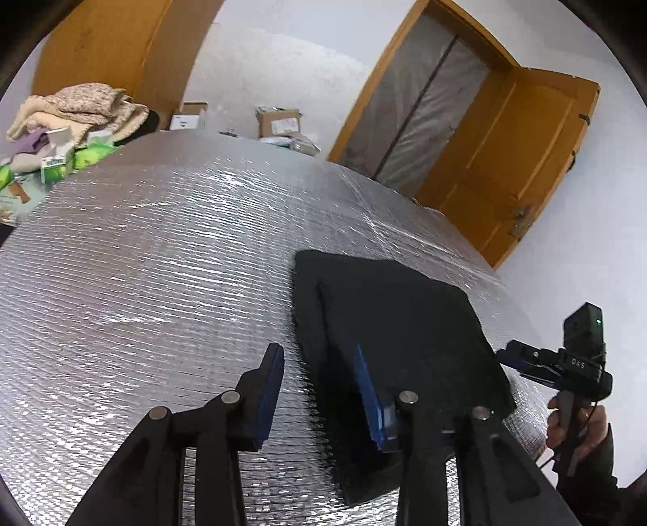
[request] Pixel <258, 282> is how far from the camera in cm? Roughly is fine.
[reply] 19 cm
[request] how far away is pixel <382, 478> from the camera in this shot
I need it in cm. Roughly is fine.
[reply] 9 cm
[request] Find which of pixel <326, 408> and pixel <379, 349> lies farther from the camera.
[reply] pixel <379, 349>
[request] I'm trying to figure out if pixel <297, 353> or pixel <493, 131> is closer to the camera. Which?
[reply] pixel <297, 353>
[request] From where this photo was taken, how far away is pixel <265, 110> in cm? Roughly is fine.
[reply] 105 cm
